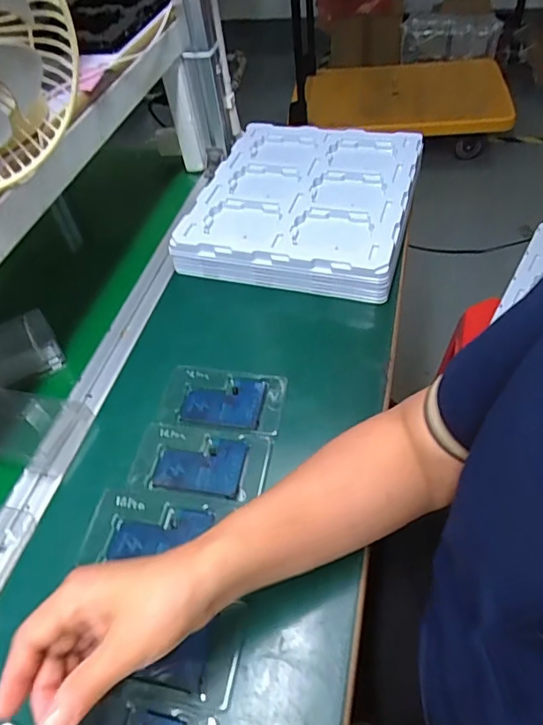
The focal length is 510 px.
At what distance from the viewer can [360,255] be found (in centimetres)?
60.2

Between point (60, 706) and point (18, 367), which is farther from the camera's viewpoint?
point (18, 367)

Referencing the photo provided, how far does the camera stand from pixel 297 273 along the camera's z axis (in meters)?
0.62

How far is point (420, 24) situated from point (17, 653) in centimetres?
264.3

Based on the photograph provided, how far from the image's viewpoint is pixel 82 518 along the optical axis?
463mm

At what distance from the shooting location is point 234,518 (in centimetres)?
34.7

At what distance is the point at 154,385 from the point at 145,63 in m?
0.40

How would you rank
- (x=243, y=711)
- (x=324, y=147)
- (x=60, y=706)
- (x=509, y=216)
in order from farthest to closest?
(x=509, y=216) > (x=324, y=147) > (x=243, y=711) > (x=60, y=706)

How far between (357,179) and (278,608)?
560 millimetres

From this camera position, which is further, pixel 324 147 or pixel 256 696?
pixel 324 147

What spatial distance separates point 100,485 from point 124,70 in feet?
1.51

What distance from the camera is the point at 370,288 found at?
606 millimetres

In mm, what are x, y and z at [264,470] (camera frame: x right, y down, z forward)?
(-6, 103, 487)

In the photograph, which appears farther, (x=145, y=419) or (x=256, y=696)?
(x=145, y=419)

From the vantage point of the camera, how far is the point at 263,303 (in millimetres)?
649

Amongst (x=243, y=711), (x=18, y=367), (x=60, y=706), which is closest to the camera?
(x=60, y=706)

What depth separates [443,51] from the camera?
2.21 metres

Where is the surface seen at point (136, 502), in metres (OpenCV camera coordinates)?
(-0.123, 0.127, 0.465)

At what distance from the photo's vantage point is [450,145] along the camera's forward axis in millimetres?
1961

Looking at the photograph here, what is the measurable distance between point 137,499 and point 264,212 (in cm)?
41.3

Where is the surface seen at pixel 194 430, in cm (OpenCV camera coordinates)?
(-7.7, 6.8, 51.1)

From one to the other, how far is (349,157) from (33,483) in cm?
60.3

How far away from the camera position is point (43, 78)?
0.42 m
